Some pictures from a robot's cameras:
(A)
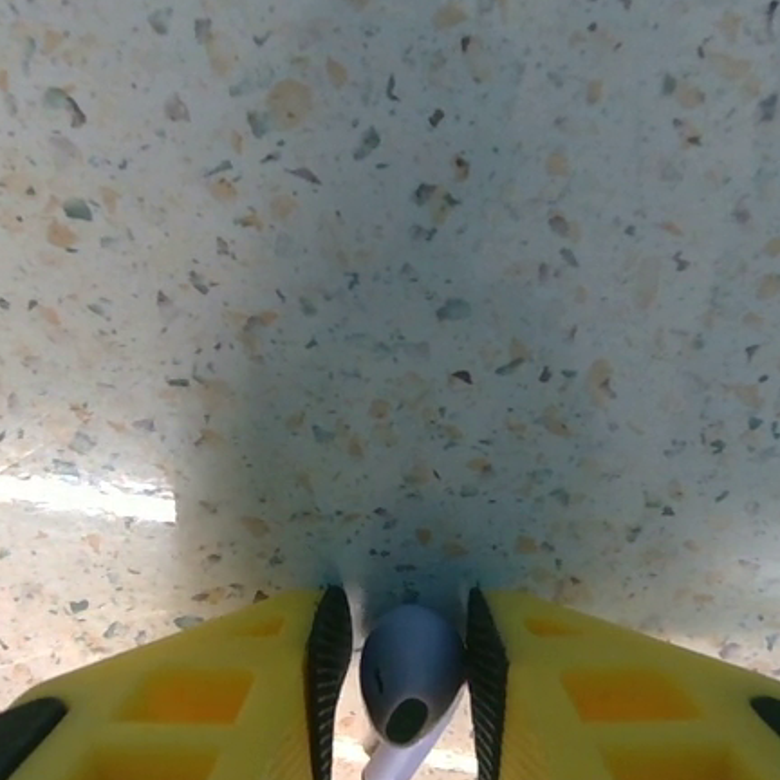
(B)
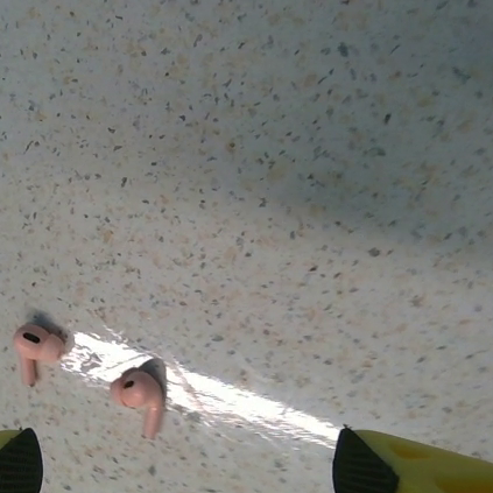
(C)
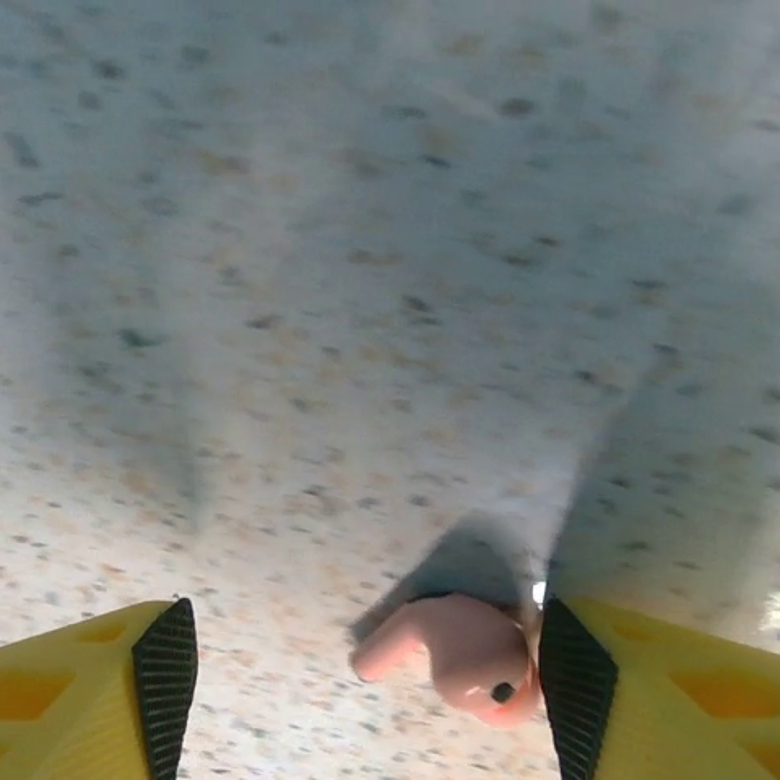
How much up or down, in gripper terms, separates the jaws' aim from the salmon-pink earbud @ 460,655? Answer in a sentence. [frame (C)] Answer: Nudge it 3 mm down.
